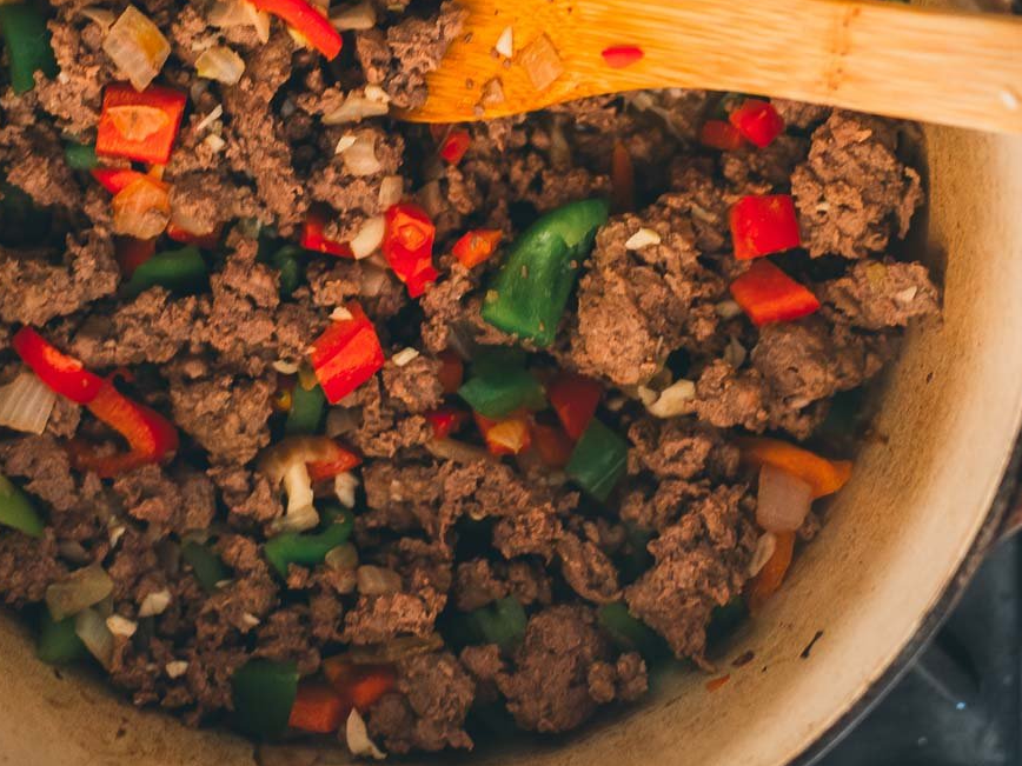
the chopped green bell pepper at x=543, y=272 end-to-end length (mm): 31
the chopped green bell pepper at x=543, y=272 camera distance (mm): 486
